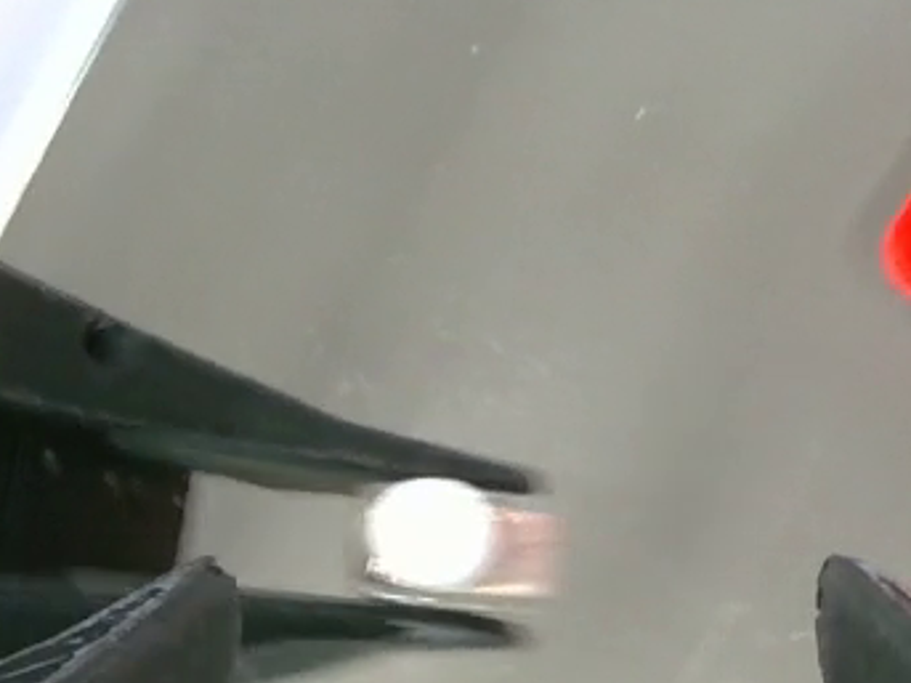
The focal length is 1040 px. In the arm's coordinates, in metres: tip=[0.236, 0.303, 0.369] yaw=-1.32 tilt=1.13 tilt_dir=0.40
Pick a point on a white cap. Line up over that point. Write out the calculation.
White cap: at (434, 522)
Going straight down, the gripper lands at: (767, 648)
Offset right in the image ≈ -0.024 m
Offset up in the image ≈ 0.012 m
Image right, in the arm's axes = (cos(yaw), sin(yaw)) = (cos(-1.32), sin(-1.32)) = (0.248, -0.969)
Image up, in the arm's axes = (-sin(yaw), cos(yaw)) = (0.969, 0.248)
Move = offset right × image right + offset up × image up = -0.024 × (0.248, -0.969) + 0.012 × (0.969, 0.248) = (0.006, 0.026) m
Goal = tip + move = (0.236, 0.303) + (0.006, 0.026) = (0.242, 0.329) m
Length of the move = √(0.006² + 0.026²) = 0.027 m
Already lined up (within 0.02 m)? 0.027 ≥ 0.02, so no
